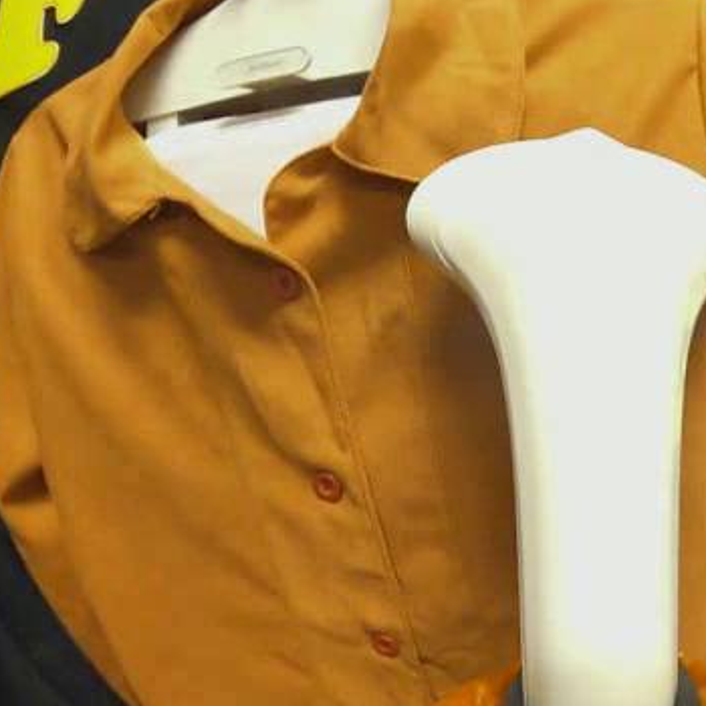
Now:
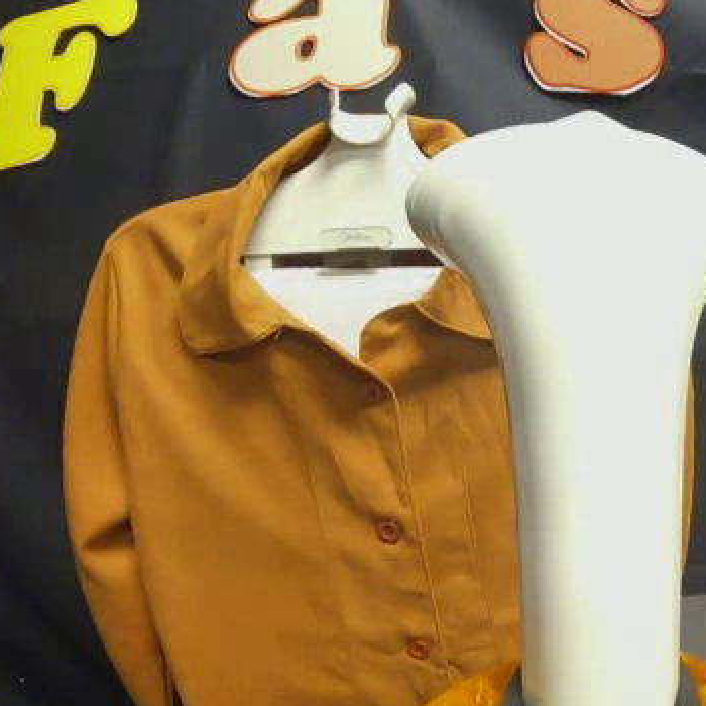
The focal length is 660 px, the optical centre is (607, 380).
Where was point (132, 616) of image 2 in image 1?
[67, 581]
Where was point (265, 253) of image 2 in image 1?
[167, 112]
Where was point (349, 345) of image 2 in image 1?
[249, 217]
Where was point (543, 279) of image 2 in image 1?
moved
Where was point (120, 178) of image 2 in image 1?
hidden
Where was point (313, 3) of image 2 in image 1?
out of view
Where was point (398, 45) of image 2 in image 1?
out of view
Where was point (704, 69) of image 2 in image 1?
out of view
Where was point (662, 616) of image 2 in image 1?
moved
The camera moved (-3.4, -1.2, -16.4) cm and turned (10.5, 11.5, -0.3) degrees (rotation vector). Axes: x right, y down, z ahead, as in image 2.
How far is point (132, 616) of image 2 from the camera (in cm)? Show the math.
Match in image 1: (67, 581)
Lens distortion: too large to triangulate
Depth by eye ≈ 33.5 cm
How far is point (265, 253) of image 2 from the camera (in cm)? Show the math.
Match in image 1: (167, 112)
Lens distortion: too large to triangulate
Depth by eye ≈ 38.1 cm
